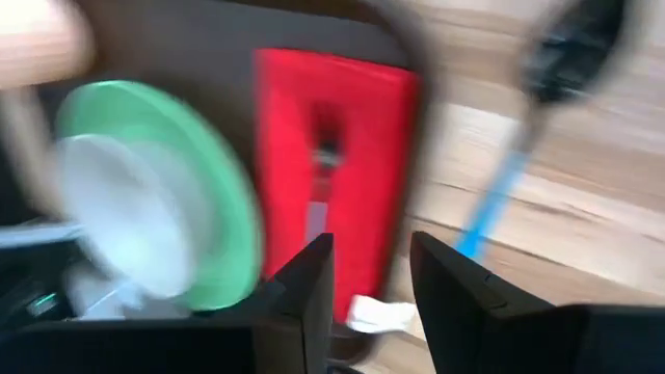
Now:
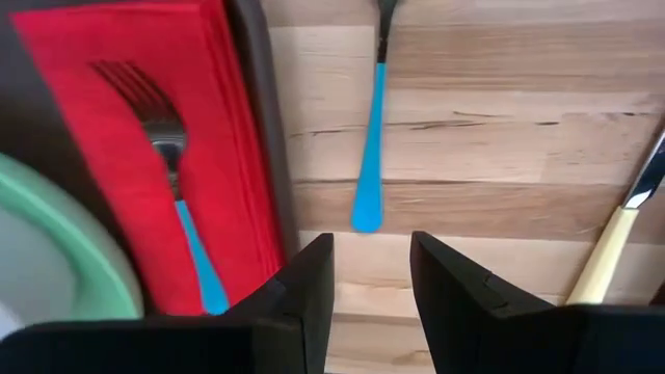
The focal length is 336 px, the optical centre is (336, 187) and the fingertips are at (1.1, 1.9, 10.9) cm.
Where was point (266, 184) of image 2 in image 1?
[390, 211]
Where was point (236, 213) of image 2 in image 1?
[357, 225]
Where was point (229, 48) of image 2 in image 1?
[410, 113]
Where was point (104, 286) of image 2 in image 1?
[235, 241]
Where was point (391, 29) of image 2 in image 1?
[545, 128]
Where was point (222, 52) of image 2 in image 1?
[405, 116]
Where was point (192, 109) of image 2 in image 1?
[359, 144]
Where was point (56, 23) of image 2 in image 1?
[291, 60]
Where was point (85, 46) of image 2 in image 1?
[303, 80]
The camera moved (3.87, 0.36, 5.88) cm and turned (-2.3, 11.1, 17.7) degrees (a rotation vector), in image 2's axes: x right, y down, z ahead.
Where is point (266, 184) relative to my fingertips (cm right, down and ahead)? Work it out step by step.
In image 1: (390, 211)
Lens distortion: small
Without the rotation = (390, 211) rotated by (2.3, -11.1, -17.7) degrees = (328, 190)
Disparity in x = 328 − 266 = 62 px
Pixels from centre = 328 − 336 = -8 px
Depth = (focal length × move right − pixels from centre × move ahead) / disparity = (336 × 3.87 − (-8) × 5.88) / 62 = (1300.32 − (-47.04)) / 62 = 1347.36 / 62 = 21.7 cm
Right of the camera = (x − centre x) × depth / focal length = (266 − 336) × 21.7 / 336 = -4.5 cm
Down from the camera = (y − centre y) × depth / focal length = (184 − 187) × 21.7 / 336 = -0.2 cm
From the fingertips = (right, down, depth) − fingertips = (-4.5, -0.2, 21.7) − (1.1, 1.9, 10.9) = (-5.6, -2.1, 10.8) cm
Would the fingertips close on that exact spot? no
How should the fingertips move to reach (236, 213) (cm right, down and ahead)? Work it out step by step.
In image 1: (357, 225)
Lens distortion: small
Without the rotation = (357, 225) rotated by (2.3, -11.1, -17.7) degrees = (301, 214)
Disparity in x = 301 − 236 = 65 px
Pixels from centre = 301 − 336 = -35 px
Depth = (focal length × move right − pixels from centre × move ahead) / disparity = (336 × 3.87 − (-35) × 5.88) / 65 = (1300.32 − (-205.8)) / 65 = 1506.12 / 65 = 23.2 cm
Right of the camera = (x − centre x) × depth / focal length = (236 − 336) × 23.2 / 336 = -6.9 cm
Down from the camera = (y − centre y) × depth / focal length = (213 − 187) × 23.2 / 336 = 1.8 cm
From the fingertips = (right, down, depth) − fingertips = (-6.9, 1.8, 23.2) − (1.1, 1.9, 10.9) = (-8.0, -0.1, 12.3) cm
Would the fingertips close on that exact spot? no
